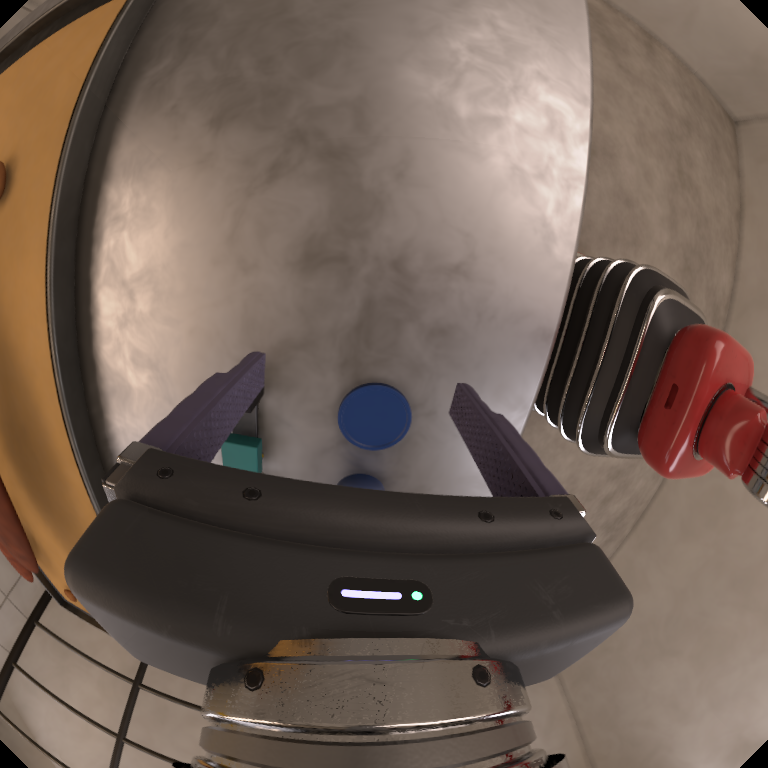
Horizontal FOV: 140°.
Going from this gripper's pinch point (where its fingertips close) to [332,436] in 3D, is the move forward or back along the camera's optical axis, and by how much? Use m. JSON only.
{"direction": "forward", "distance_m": 0.204}

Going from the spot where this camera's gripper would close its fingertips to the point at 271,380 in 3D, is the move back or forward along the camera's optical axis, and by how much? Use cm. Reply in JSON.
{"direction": "forward", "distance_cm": 17.0}

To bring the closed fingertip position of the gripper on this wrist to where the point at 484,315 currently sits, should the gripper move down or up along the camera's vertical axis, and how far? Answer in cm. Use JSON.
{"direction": "up", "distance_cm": 8.3}

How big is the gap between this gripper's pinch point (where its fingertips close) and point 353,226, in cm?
20.7

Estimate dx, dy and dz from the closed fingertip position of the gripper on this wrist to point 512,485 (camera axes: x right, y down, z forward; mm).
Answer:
(70, 43, -86)

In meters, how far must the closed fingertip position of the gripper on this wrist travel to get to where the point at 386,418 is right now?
0.197

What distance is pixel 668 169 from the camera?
2.862 feet

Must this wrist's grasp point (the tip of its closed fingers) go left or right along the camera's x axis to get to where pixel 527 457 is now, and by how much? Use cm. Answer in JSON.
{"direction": "right", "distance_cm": 7.9}

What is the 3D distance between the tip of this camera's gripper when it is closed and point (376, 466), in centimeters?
25.4

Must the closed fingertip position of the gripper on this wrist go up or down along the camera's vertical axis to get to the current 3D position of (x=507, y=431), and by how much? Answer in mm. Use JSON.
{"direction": "down", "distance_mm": 24}

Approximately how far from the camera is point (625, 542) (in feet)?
5.995

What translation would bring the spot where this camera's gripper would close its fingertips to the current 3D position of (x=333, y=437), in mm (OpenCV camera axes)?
(-52, 71, 205)

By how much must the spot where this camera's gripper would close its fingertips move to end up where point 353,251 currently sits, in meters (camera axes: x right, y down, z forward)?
(-0.018, -0.147, 0.121)

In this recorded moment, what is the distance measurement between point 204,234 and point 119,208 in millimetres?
158

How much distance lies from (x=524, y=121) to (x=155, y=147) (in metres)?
0.473

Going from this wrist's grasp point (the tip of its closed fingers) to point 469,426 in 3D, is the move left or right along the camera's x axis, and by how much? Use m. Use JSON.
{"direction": "right", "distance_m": 0.065}

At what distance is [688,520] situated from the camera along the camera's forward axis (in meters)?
1.303

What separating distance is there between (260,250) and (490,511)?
350 millimetres

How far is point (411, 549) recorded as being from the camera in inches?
2.43

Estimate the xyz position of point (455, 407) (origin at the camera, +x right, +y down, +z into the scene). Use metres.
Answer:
(0.048, 0.016, 0.206)
